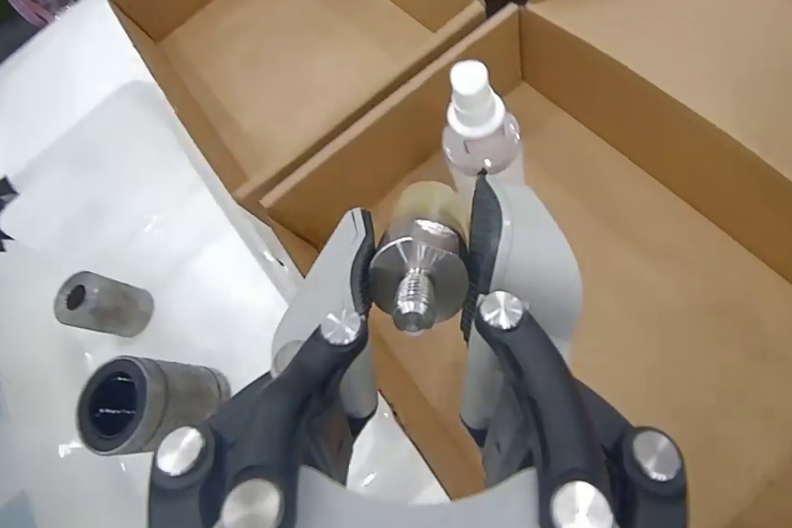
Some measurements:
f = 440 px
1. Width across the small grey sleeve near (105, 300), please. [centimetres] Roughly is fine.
4
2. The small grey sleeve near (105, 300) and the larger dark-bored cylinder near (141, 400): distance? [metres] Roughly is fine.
0.10
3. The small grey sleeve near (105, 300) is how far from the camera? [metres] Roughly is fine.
0.29
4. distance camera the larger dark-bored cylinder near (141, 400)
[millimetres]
226
